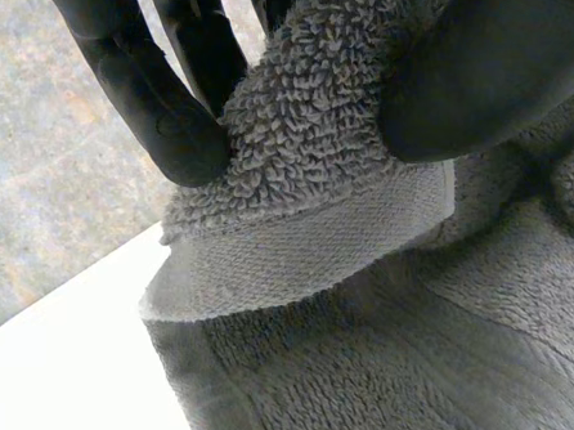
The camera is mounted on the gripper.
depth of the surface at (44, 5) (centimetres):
52.2
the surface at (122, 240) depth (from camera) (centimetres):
60.1
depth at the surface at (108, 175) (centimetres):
57.9
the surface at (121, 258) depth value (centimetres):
55.4
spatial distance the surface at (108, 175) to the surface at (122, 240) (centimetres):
7.6
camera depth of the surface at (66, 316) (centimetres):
48.0
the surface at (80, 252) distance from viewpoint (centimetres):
59.2
